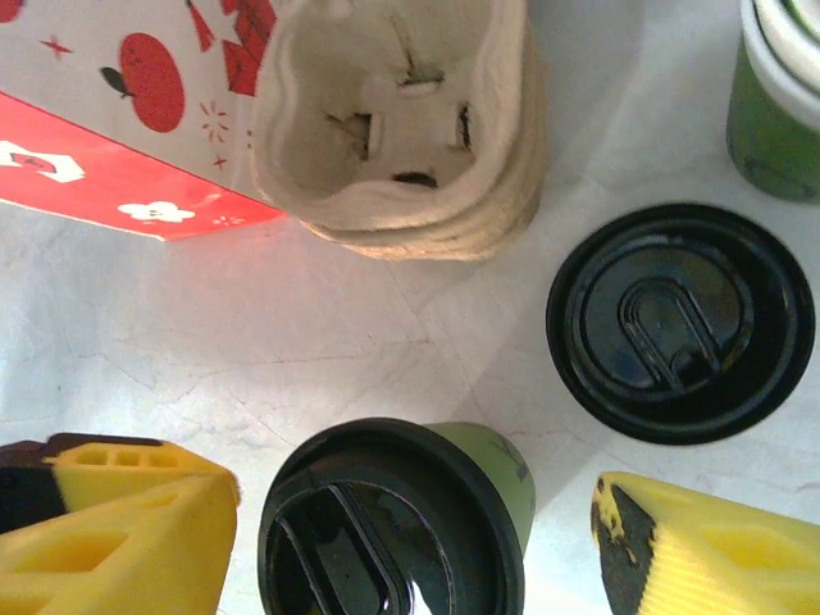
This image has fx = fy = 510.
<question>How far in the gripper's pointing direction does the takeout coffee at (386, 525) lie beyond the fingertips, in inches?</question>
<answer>1.3 inches</answer>
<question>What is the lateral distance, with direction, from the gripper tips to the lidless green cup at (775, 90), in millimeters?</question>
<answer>right 94 millimeters</answer>
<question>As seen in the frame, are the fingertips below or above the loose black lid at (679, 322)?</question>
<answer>below</answer>
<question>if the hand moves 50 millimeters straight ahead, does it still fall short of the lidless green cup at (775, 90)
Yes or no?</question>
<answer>yes</answer>
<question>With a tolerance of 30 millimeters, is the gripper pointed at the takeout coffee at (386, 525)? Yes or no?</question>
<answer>no</answer>
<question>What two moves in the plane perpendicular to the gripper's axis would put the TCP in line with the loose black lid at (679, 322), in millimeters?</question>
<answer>right 108 millimeters / down 20 millimeters</answer>
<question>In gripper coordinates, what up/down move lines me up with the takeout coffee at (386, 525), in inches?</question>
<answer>down 1.8 inches</answer>
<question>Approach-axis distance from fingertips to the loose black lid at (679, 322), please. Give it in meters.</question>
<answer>0.110 meters</answer>
